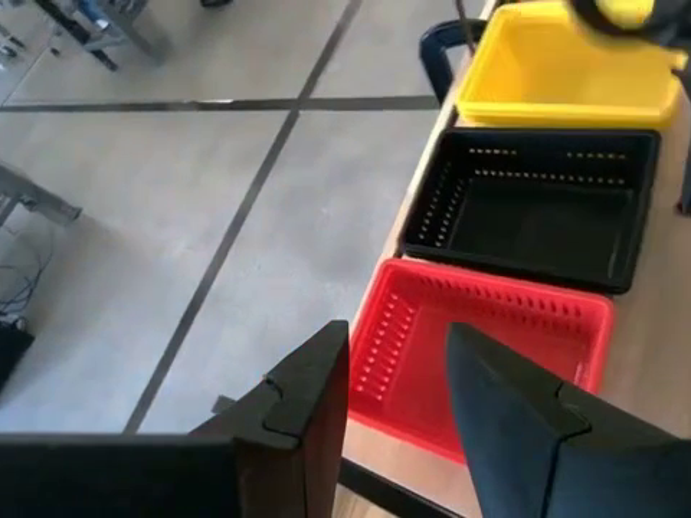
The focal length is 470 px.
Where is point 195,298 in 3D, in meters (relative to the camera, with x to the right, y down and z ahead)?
(-0.613, 0.163, 1.931)

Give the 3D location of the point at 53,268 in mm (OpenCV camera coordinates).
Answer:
(-1594, 52, 2598)

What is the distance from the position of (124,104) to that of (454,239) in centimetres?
326.8

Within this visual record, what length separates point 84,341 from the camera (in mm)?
2160

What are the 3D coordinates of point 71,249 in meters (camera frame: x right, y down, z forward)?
(-1.502, -0.051, 2.603)

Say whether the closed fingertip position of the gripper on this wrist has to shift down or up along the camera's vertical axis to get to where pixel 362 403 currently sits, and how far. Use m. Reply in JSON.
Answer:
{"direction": "down", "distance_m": 0.092}

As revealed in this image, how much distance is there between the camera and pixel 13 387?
225.9 centimetres

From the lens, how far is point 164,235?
223.9 centimetres

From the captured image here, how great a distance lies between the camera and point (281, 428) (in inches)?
2.35

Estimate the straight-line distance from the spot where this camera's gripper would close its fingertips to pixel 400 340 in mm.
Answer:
276

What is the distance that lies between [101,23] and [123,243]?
1.99 m

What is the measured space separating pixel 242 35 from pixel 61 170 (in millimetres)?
1498

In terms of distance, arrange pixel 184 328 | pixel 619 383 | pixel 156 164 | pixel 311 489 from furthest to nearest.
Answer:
pixel 156 164 → pixel 184 328 → pixel 619 383 → pixel 311 489

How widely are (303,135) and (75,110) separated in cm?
232.0

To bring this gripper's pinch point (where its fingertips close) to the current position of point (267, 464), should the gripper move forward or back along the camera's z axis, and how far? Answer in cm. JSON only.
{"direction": "back", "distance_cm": 6.8}

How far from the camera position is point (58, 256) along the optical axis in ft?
8.60

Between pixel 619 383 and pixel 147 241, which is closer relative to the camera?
pixel 619 383

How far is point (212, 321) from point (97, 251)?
1042 millimetres

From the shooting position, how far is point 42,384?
2.16 metres

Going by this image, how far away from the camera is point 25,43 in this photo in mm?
4127

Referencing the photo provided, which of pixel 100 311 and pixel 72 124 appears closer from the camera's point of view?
pixel 100 311

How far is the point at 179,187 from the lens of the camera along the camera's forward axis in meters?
2.37

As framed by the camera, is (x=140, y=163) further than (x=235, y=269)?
Yes

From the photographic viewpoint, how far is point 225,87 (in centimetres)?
260.8

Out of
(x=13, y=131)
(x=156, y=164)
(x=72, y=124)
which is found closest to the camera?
(x=156, y=164)

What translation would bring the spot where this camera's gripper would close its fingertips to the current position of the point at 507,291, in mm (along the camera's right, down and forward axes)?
(96, 2, 205)

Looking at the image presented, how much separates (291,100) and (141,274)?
3.547 feet
